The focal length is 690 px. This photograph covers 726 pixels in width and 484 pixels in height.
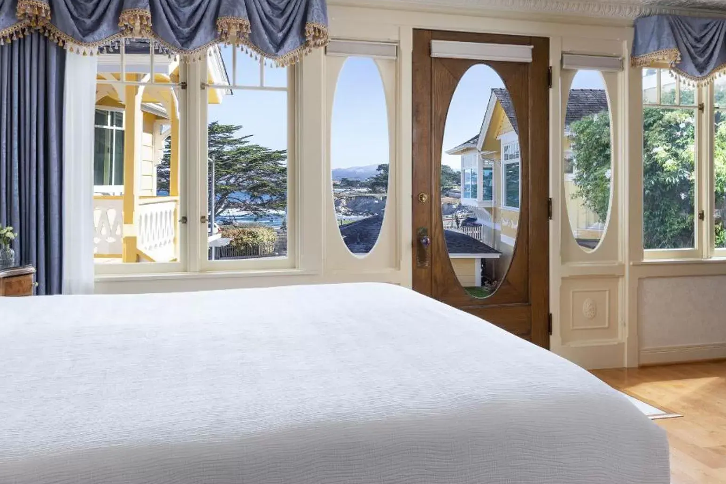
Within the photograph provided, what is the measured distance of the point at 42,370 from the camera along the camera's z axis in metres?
1.57

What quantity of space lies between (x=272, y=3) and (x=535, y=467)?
3.33m

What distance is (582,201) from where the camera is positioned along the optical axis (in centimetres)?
470

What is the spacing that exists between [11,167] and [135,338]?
2.27 m

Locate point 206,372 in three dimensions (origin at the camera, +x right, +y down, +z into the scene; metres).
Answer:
(-0.34, 0.29, 1.53)

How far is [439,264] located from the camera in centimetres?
446

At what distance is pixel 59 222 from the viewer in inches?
149

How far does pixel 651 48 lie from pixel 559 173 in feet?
3.37

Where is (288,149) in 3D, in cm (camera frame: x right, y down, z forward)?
(-46, -58, 427)

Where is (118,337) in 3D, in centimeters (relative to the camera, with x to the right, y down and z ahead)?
(-67, 26, 193)

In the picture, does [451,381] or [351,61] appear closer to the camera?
[451,381]

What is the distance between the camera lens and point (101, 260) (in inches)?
162

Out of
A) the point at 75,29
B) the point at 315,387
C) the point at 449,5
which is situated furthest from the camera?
the point at 449,5

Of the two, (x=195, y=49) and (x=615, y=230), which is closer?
(x=195, y=49)

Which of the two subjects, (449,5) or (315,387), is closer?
(315,387)

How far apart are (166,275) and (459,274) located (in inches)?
72.2

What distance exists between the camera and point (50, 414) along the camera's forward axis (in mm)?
1254

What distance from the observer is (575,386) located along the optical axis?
1.42m

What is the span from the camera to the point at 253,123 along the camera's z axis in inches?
166

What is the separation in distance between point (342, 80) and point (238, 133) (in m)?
0.73

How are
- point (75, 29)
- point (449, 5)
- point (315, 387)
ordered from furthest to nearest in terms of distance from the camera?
point (449, 5) > point (75, 29) > point (315, 387)

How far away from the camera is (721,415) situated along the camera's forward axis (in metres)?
3.59

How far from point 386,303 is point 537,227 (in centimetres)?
239
